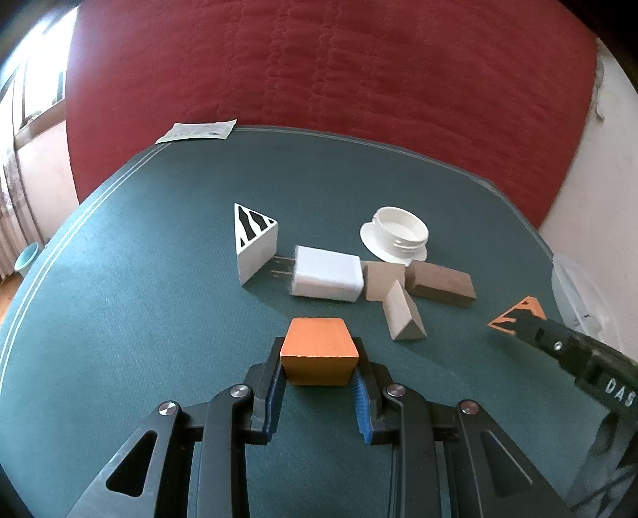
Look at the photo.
> What's the camera depth reading for the orange block at (319, 349)? A rough figure will do. Tell me briefly.
Roughly 10 centimeters from the viewpoint.
> Is the green counter at (139, 319) nearer than 7.1 centimeters to the camera or not?
nope
> What's the camera depth reading for pixel (145, 333)? A rough figure will do. Tell me briefly.
Approximately 12 centimeters.
> is pixel (297, 138) closer than 20 centimeters to the camera
nope
> What's the distance between pixel (297, 138) and the orange block at (319, 349)? A rough figure will do. Tell me briefly.
It's about 41 centimeters.
> Give the depth of pixel (125, 329) relative to the camera. A rough figure will do. Tell me briefly.
Around 12 centimeters.
